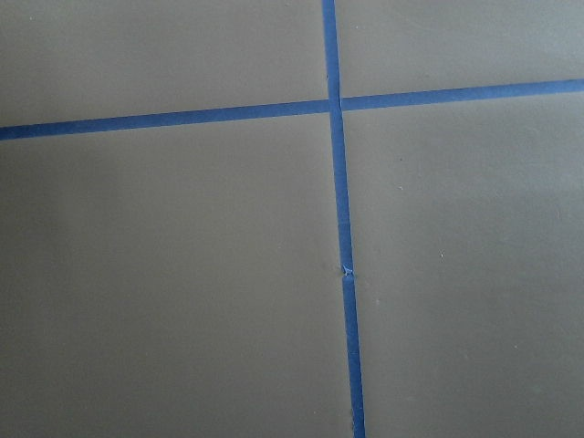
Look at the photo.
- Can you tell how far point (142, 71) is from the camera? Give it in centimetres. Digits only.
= 32.5
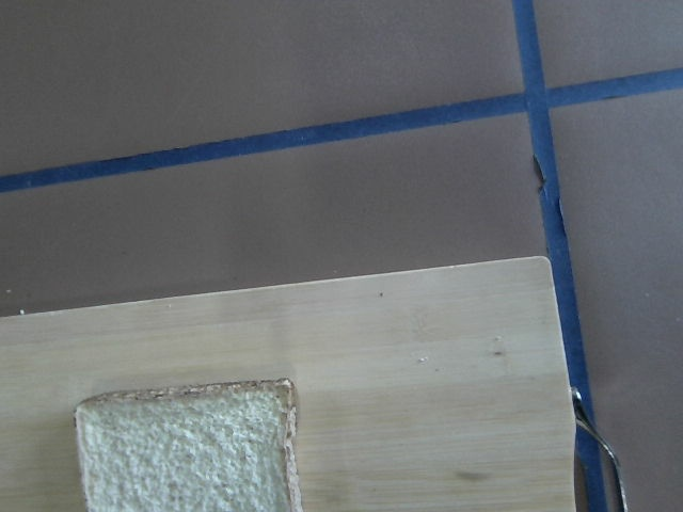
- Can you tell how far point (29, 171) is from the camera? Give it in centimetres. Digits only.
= 28.6
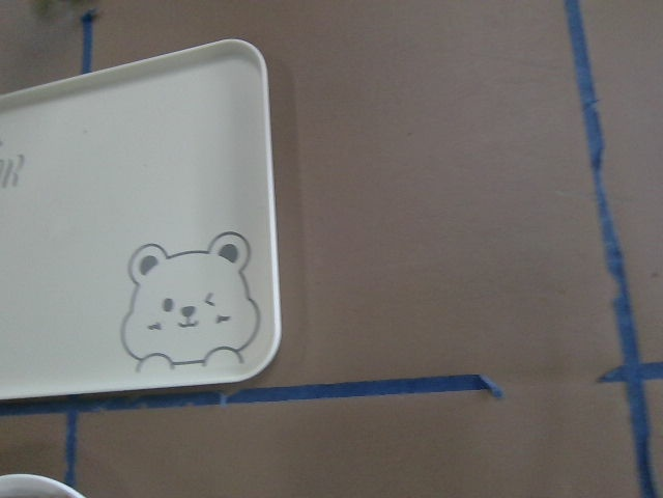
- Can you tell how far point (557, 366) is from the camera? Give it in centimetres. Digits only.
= 30.4
